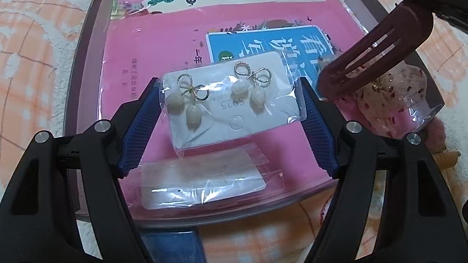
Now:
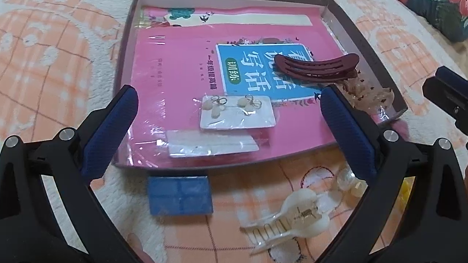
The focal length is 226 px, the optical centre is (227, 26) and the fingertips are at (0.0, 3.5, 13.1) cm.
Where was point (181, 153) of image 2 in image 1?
[159, 203]
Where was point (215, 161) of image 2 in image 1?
[206, 210]
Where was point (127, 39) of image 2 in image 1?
[89, 35]
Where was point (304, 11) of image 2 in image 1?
out of view
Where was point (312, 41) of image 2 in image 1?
[327, 22]
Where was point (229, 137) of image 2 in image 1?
[225, 174]
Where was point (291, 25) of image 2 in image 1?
[300, 2]
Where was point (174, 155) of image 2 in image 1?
[149, 206]
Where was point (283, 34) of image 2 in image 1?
[291, 14]
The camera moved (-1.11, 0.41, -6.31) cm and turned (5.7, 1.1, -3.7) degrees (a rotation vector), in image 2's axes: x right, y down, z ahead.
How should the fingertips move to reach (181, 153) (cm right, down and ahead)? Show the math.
Same point in image 1: (159, 203)
Lens distortion: too large to triangulate
Estimated depth ≈ 14.1 cm
Right of the camera ≈ -3.3 cm
Down from the camera ≈ 9.2 cm
From the fingertips = (right, down, depth) - fingertips = (-3.3, 9.2, 14.1) - (0.0, 3.5, 13.1) = (-3.3, 5.7, 1.0) cm
Between the fingers? no
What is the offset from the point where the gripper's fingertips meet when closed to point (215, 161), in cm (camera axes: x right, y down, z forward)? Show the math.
Same point in image 1: (206, 210)
Lens distortion: too large to triangulate
Estimated depth ≈ 14.1 cm
Right of the camera ≈ -0.8 cm
Down from the camera ≈ 9.7 cm
From the fingertips = (right, down, depth) - fingertips = (-0.8, 9.7, 14.1) - (0.0, 3.5, 13.1) = (-0.8, 6.2, 1.0) cm
Between the fingers? no
